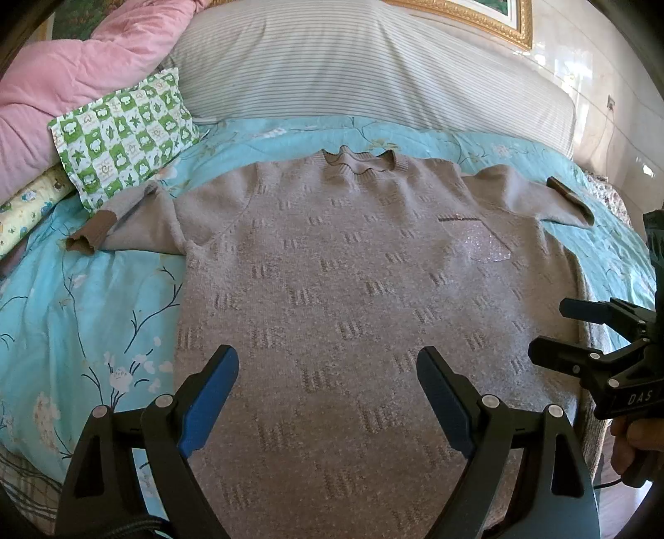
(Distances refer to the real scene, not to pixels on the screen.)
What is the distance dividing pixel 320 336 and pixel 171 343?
119mm

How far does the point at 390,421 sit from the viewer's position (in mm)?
142

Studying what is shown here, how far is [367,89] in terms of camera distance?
0.48 metres

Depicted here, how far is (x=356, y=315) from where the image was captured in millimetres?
201

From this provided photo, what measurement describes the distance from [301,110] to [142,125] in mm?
362

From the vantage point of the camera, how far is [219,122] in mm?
514

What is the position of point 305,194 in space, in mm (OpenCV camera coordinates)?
(-30, -113, 327)

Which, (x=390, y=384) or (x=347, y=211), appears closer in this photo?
(x=390, y=384)

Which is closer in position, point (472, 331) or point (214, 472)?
point (214, 472)

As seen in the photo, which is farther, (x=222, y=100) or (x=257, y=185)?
(x=222, y=100)

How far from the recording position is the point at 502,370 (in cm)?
16.6

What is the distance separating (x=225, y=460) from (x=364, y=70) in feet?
2.27

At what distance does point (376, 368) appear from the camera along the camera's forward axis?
6.64 inches

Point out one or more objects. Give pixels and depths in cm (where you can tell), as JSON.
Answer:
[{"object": "sweater", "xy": [352, 290], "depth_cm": 21.8}, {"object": "bed", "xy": [83, 298]}, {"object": "large striped pillow", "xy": [352, 66], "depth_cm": 43.7}, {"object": "yellow patterned roll", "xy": [29, 211]}, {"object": "pink quilt", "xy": [74, 78]}, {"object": "green checked pillow", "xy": [125, 137]}]

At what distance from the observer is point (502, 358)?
0.17 meters

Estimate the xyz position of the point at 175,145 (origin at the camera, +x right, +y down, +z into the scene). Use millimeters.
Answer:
(-313, -278, 410)

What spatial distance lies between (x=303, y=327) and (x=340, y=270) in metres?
0.07

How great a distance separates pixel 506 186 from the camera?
375mm
